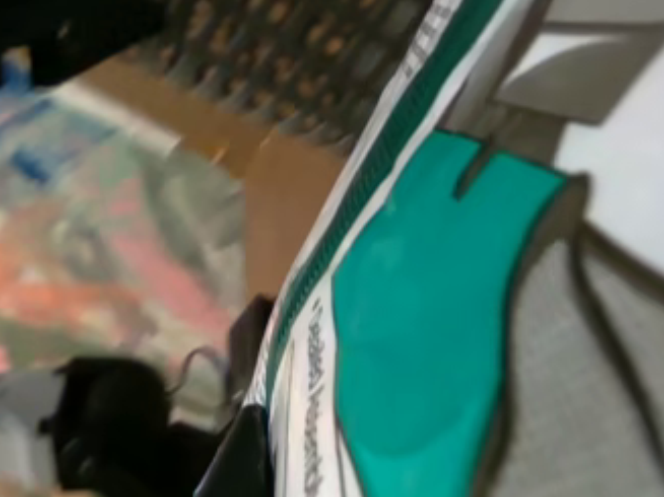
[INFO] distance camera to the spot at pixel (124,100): 35.6 in
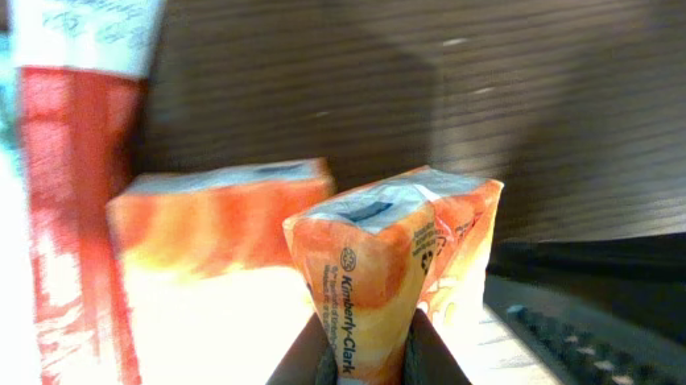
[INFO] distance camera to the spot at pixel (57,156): 3.9 in
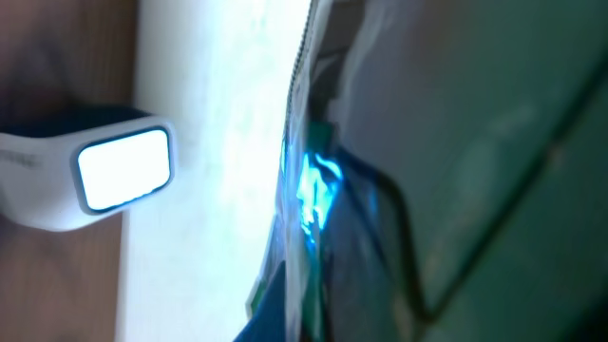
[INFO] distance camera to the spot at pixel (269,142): 13.3 in
